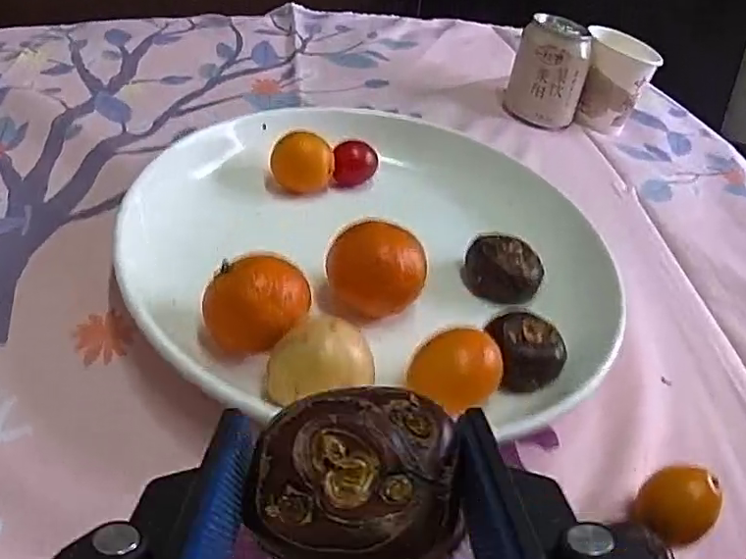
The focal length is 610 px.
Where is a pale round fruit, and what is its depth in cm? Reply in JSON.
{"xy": [321, 358], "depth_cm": 22.1}
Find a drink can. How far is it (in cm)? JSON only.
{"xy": [547, 69], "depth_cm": 46.9}
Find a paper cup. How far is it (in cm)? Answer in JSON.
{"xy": [620, 78], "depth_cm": 47.5}
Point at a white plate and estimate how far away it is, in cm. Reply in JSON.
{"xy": [184, 221], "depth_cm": 31.0}
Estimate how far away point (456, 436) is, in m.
0.112
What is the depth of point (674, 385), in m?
0.292
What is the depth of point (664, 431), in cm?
26.9
